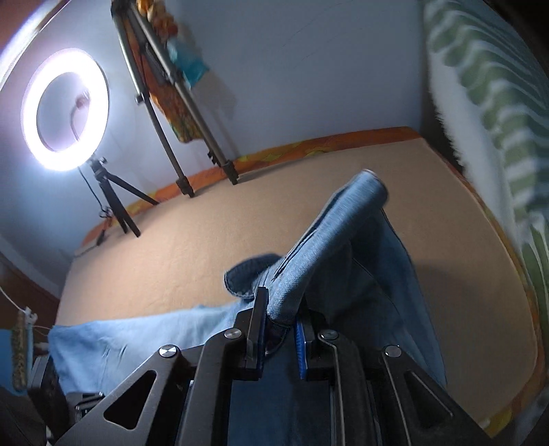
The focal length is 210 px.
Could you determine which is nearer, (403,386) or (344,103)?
(403,386)

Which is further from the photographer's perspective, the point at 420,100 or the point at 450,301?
the point at 420,100

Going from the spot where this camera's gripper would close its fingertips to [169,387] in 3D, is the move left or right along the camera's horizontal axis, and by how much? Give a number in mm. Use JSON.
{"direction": "left", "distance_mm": 35}

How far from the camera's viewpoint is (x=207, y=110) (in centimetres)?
40.2

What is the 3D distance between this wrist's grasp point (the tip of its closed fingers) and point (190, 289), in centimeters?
19.3

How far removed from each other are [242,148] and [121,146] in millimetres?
333

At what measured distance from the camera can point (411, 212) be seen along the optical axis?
0.241 metres

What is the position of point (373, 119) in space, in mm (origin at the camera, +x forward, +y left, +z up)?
(430, -239, 285)

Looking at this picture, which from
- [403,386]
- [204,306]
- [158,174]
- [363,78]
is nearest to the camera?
[403,386]

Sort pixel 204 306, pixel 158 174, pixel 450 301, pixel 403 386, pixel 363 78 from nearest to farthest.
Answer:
1. pixel 403 386
2. pixel 450 301
3. pixel 204 306
4. pixel 363 78
5. pixel 158 174

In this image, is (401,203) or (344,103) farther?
(344,103)

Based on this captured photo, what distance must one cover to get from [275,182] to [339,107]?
252 millimetres

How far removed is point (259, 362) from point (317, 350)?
0.074 feet

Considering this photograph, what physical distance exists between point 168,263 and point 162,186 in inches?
12.14

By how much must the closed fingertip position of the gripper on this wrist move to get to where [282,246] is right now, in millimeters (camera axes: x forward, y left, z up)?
(145, -7, 22)

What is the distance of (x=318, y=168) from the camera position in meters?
0.363

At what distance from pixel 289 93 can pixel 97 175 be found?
1.526 ft

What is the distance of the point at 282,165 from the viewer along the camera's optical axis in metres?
0.405

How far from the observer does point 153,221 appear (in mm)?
439

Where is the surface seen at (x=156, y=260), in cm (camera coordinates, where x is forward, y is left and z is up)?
(34.5, 21.9, -4.6)

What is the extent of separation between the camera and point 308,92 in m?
0.386

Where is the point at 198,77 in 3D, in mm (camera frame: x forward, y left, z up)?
(266, 130, 263)

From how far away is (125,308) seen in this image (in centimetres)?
29.7

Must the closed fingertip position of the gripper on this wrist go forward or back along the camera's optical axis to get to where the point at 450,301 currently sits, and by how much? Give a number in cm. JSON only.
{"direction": "forward", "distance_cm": 2.8}

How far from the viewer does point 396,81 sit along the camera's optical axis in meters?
0.347

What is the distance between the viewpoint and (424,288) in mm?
178

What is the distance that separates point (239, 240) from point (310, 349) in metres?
0.248
